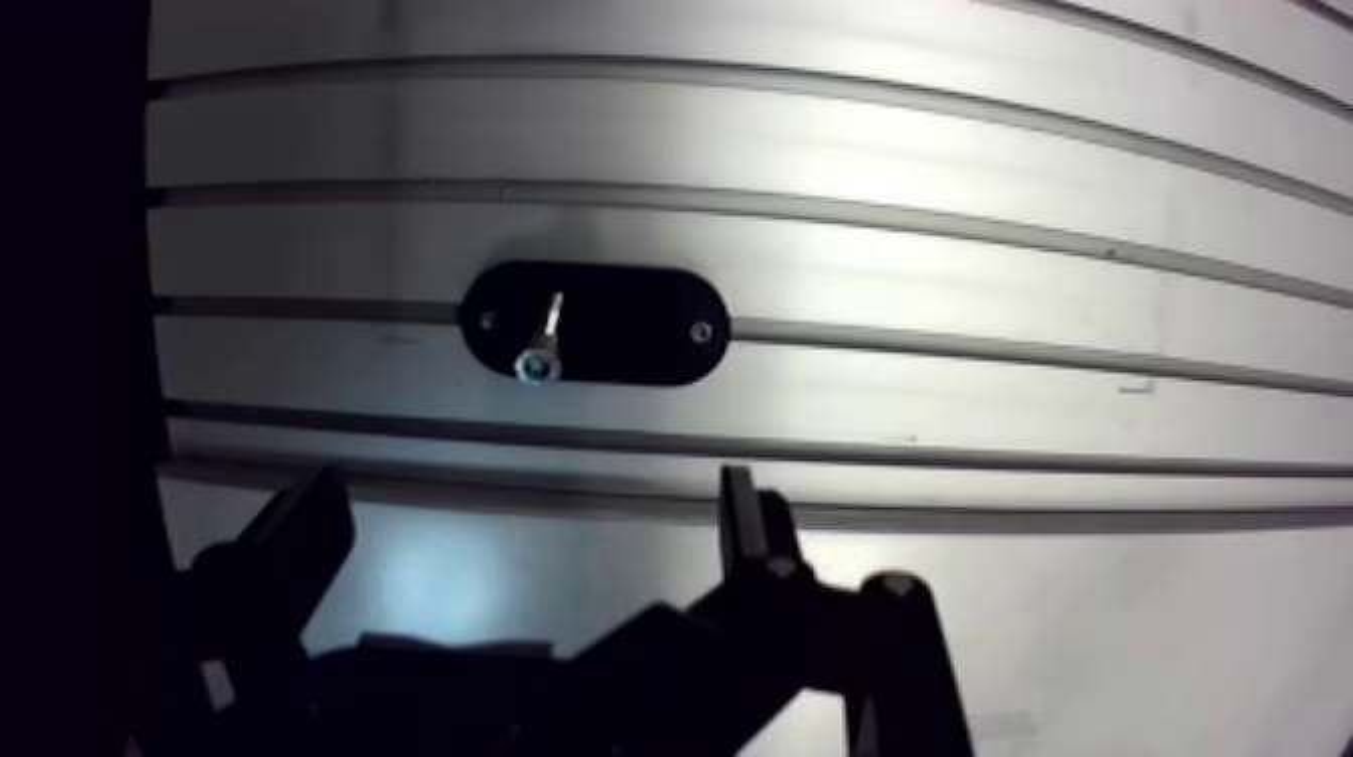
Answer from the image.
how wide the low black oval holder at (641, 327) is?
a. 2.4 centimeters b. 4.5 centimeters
b
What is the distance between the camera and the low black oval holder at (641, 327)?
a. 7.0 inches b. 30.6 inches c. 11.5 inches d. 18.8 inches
c
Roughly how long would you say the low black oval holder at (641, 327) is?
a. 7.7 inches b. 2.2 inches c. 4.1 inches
c
